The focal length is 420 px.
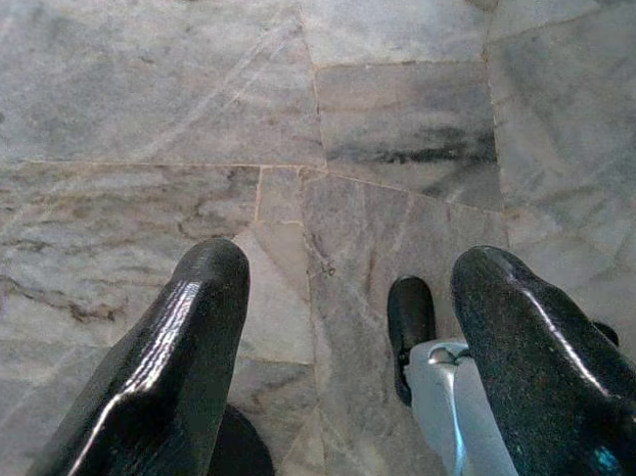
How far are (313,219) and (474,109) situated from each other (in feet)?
1.033

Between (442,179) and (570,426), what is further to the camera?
(442,179)

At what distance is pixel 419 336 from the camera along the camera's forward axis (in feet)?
1.955

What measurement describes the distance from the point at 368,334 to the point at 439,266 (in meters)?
0.157

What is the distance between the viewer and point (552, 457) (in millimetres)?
64

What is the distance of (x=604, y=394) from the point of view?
5.7cm

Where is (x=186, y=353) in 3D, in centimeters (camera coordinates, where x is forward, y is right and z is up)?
(6.4, -2.0, -1.8)

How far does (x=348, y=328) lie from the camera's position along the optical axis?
673 millimetres

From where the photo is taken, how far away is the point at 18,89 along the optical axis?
2.484 feet

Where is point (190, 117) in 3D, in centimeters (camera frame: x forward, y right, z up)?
(71.5, -21.8, 20.6)

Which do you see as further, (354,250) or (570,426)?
(354,250)

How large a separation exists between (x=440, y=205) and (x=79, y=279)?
2.063ft

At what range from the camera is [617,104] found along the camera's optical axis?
0.640m

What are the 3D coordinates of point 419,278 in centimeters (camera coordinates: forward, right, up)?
(66.0, 16.3, -6.5)

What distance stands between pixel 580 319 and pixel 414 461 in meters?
0.688

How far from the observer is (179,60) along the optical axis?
72.2cm

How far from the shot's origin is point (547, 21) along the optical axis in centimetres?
65.8

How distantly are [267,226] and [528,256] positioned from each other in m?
0.419

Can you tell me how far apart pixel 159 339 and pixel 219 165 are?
67.1cm

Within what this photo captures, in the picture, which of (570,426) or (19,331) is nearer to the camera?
(570,426)

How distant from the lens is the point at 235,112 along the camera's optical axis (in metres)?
0.706
